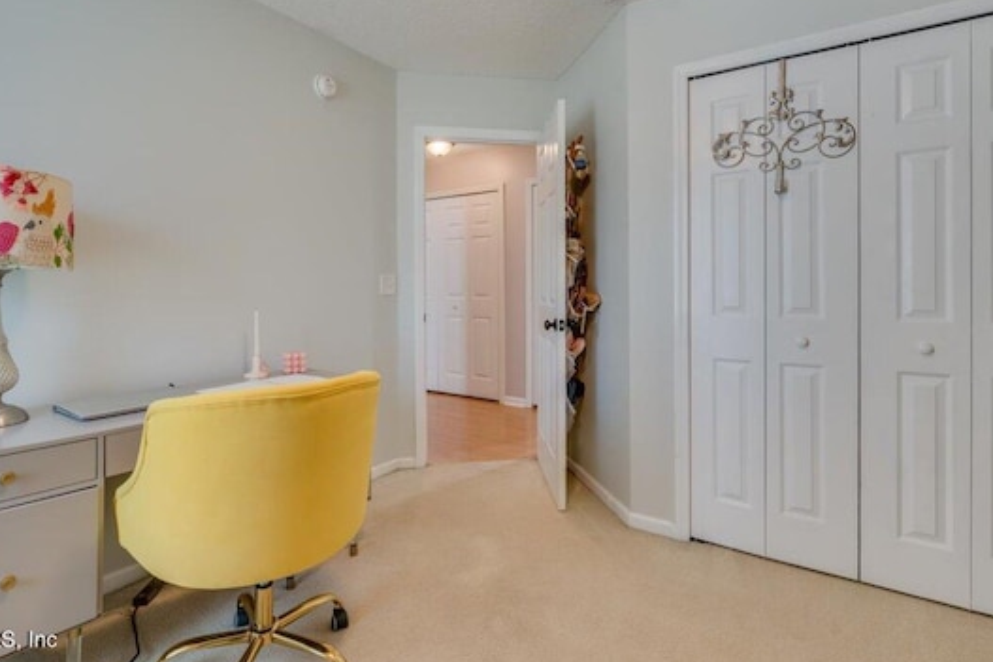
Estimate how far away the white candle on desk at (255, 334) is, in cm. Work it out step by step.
Edge pixels: (256, 310), (256, 366)
Actual size ≈ 23.3 cm
Apparent size = 366 - 310 = 56 px
Focal length ≈ 530 px
Depth = focal length · actual size / apparent size = 530 · 23.3 / 56 = 220.5 cm
